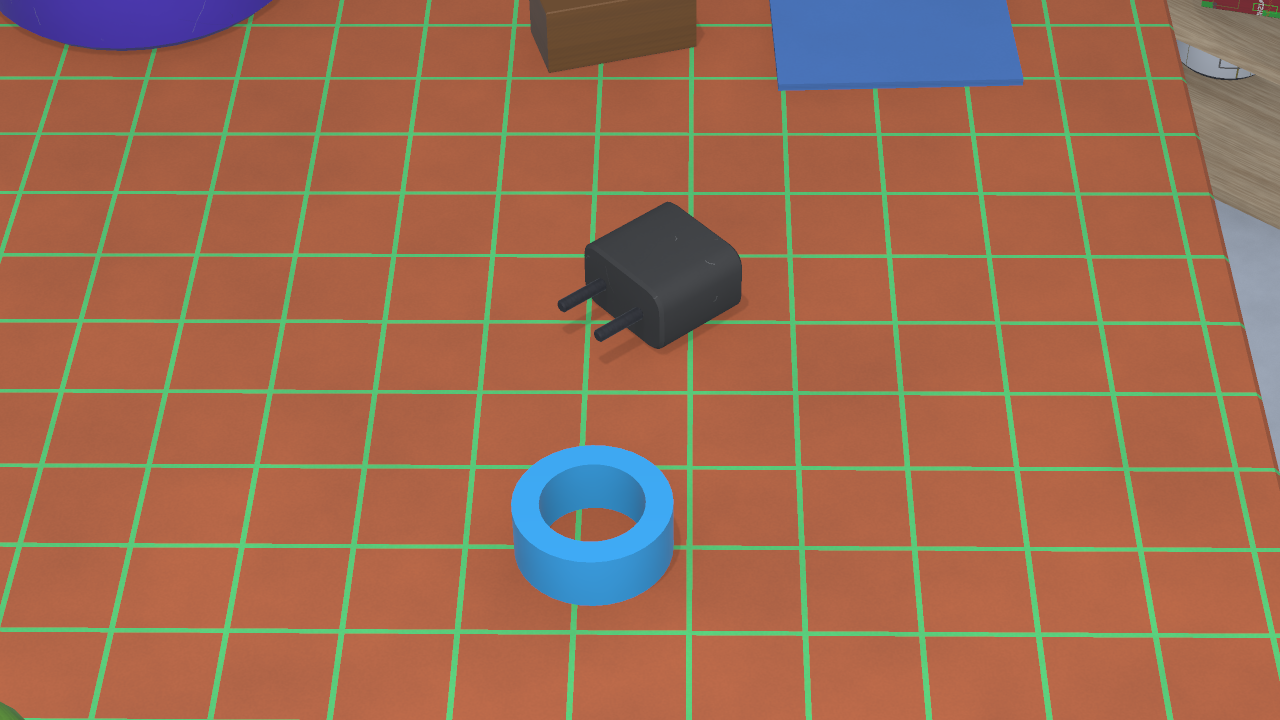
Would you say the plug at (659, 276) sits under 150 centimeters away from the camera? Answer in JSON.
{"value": true}
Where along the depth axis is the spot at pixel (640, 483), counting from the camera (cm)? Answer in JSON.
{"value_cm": 75}
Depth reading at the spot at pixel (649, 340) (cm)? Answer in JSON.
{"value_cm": 82}
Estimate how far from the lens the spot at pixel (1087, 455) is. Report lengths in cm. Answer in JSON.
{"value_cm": 78}
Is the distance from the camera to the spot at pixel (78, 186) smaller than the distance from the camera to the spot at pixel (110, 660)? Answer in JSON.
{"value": false}
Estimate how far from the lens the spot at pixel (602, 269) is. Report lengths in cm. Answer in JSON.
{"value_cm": 82}
